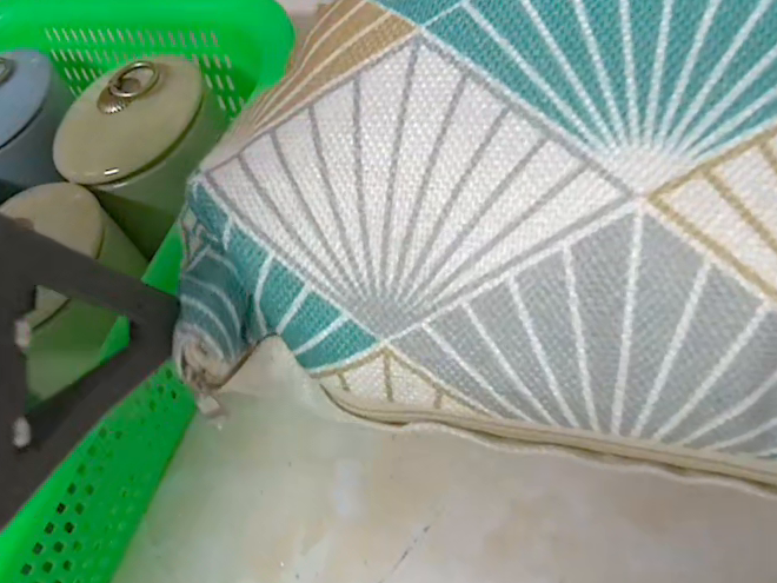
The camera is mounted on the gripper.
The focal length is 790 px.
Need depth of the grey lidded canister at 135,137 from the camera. 357 mm.
